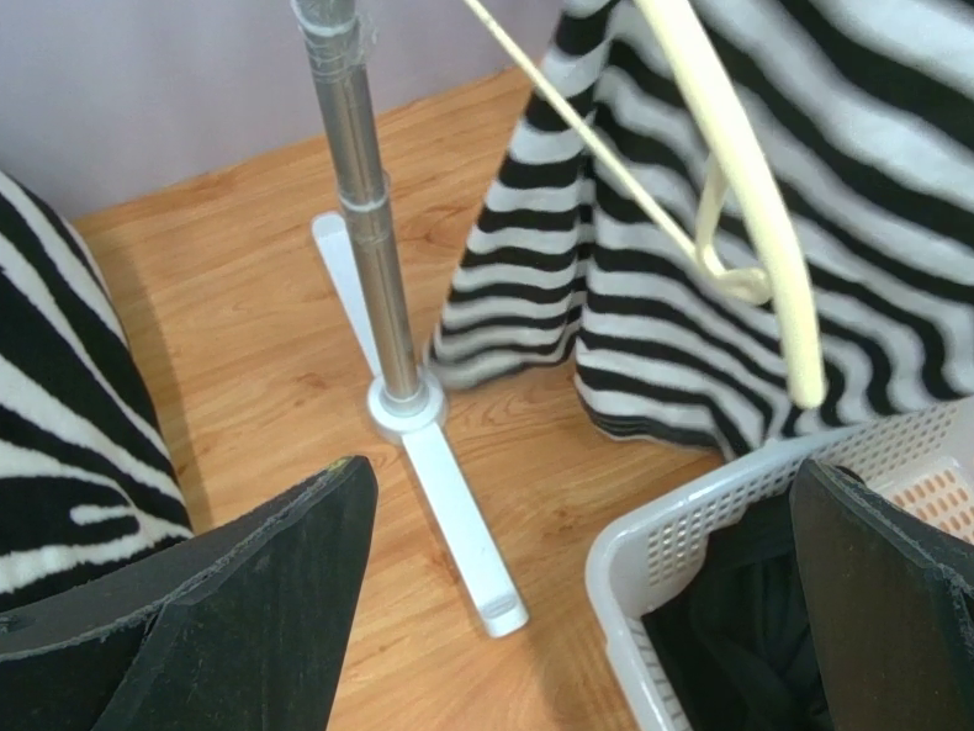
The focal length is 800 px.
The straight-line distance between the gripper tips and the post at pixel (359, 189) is 27.4 centimetres.
